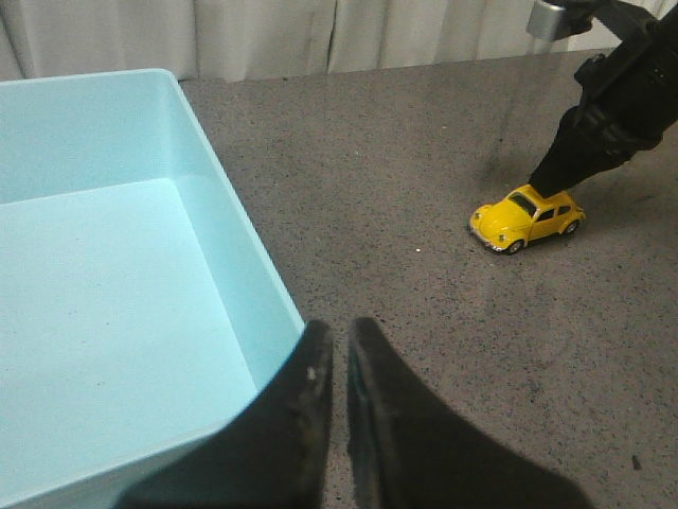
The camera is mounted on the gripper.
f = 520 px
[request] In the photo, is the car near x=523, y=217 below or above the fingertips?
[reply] above
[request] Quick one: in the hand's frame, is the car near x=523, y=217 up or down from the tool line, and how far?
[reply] down: 7.4 centimeters
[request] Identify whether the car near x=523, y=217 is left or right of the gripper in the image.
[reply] right
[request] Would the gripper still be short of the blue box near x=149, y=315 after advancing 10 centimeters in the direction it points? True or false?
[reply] true
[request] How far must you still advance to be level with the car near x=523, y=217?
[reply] approx. 32.6 centimeters
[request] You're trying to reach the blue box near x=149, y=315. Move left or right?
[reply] left
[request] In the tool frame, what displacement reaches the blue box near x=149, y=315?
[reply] left: 12.8 centimeters / down: 10.8 centimeters / forward: 22.4 centimeters
